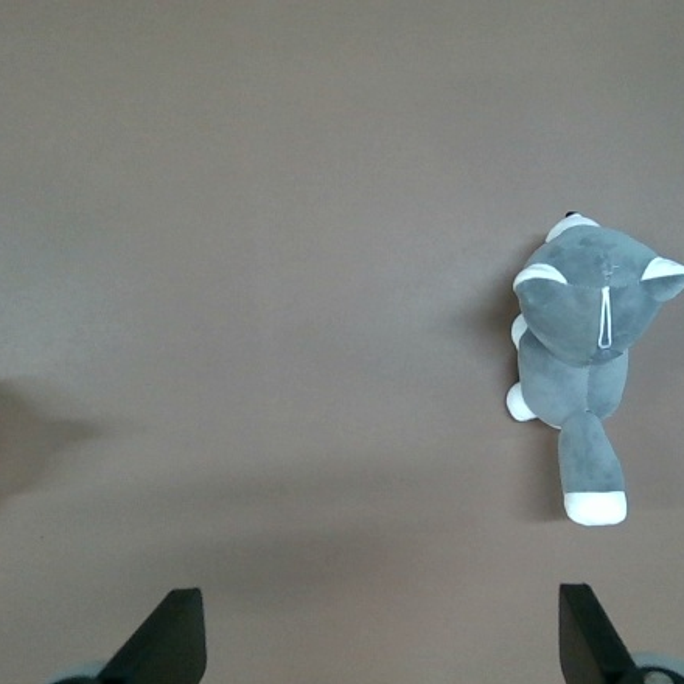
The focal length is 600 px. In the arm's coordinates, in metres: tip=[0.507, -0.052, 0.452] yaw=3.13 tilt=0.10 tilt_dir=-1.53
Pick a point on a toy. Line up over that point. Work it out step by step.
Toy: at (593, 286)
Going straight down, the gripper lands at: (410, 428)
Error right in the image: about 0.146 m
Error up in the image: about 0.124 m
Image right, in the arm's axes = (cos(yaw), sin(yaw)) = (cos(3.13), sin(3.13)) = (-1.000, 0.012)
Image up, in the arm's axes = (-sin(yaw), cos(yaw)) = (-0.012, -1.000)
Move = error right * image right + error up * image up = 0.146 * (-1.000, 0.012) + 0.124 * (-0.012, -1.000) = (-0.147, -0.122) m
Goal = tip + move = (0.507, -0.052) + (-0.147, -0.122) = (0.360, -0.174) m
Distance to move = sqrt((-0.147)^2 + (-0.122)^2) = 0.191 m
Lined up to begin with (within 0.02 m)? 0.191 >= 0.02, so no
